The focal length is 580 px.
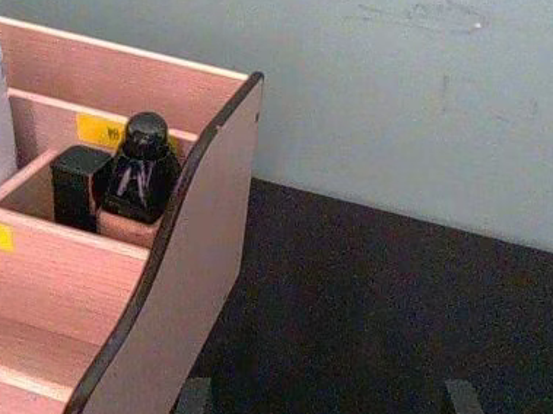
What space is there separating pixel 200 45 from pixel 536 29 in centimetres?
23.3

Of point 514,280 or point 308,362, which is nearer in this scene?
point 308,362

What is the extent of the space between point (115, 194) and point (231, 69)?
223 millimetres

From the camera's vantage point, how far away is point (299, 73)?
0.421m

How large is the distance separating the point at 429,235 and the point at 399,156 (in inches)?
2.55

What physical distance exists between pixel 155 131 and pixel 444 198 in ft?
0.932

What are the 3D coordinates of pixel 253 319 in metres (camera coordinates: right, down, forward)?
(-0.014, 0.068, 0.345)

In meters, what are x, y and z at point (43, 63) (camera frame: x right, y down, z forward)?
(-0.128, -0.079, 0.322)

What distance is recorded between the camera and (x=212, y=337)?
0.331m

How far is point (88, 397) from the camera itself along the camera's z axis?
7.05 inches

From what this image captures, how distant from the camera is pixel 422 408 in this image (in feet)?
1.009

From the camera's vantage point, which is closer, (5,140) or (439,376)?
(5,140)

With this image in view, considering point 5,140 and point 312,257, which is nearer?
point 5,140

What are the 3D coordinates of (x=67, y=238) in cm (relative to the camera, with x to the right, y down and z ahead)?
(-8.0, 1.2, 22.5)

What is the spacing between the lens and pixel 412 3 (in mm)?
374

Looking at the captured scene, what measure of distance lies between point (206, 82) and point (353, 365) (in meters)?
0.177

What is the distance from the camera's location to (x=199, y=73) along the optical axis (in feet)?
0.981

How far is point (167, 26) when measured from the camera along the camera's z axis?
1.406 ft

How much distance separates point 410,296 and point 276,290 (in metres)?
0.090

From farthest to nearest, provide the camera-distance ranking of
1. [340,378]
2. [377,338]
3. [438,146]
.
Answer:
[438,146] > [377,338] > [340,378]

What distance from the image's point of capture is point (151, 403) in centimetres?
25.1

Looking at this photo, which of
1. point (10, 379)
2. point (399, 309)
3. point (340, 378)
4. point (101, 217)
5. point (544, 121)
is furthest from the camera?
point (544, 121)

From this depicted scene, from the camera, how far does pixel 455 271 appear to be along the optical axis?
0.406 meters
